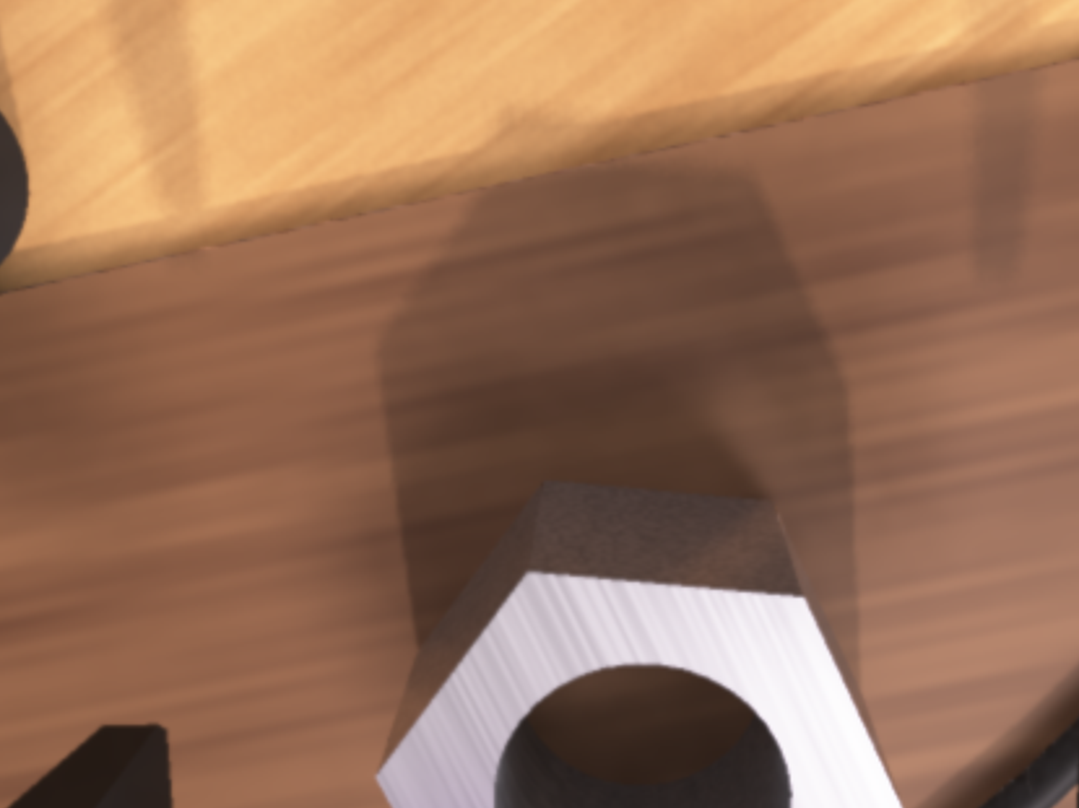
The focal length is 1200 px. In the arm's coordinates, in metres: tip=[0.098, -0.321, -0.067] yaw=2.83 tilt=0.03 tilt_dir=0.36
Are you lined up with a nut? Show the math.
Nut: at (620, 606)
Where the gripper would land: (625, 622)
Offset right in the picture: about -0.001 m
Offset up in the picture: about 0.012 m
Picture right, in the arm's axes = (cos(yaw), sin(yaw)) = (cos(2.83), sin(2.83)) = (-0.952, 0.307)
Picture up, in the arm's axes = (-sin(yaw), cos(yaw)) = (-0.307, -0.952)
Move = offset right * picture right + offset up * picture up = -0.001 * (-0.952, 0.307) + 0.012 * (-0.307, -0.952) = (-0.003, -0.012) m
Goal = tip + move = (0.098, -0.321) + (-0.003, -0.012) = (0.095, -0.333) m
Length of the move = sqrt((-0.003)^2 + (-0.012)^2) = 0.012 m
Lined up (within 0.02 m)? 0.012 < 0.02, so yes
